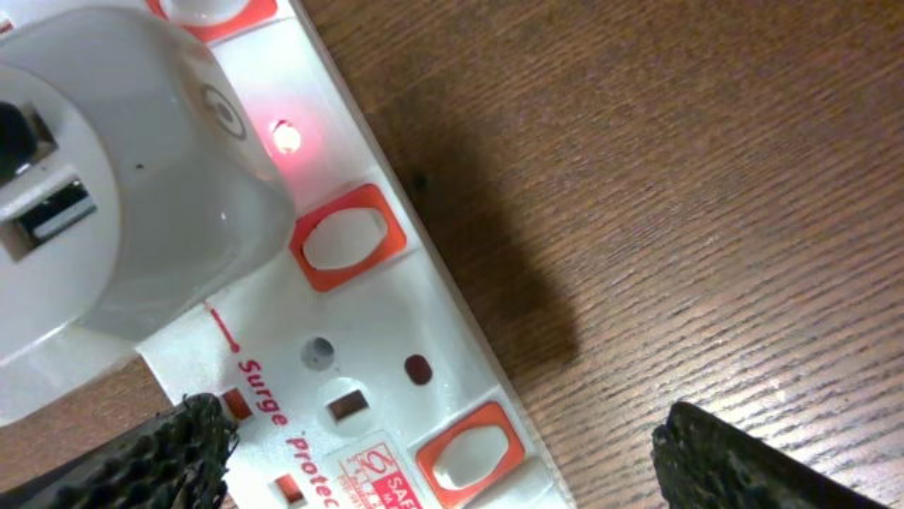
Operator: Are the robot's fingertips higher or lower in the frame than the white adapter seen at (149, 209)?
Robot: lower
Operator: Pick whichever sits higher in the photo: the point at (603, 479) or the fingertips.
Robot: the fingertips
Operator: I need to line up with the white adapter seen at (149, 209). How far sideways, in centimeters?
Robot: left 4.5
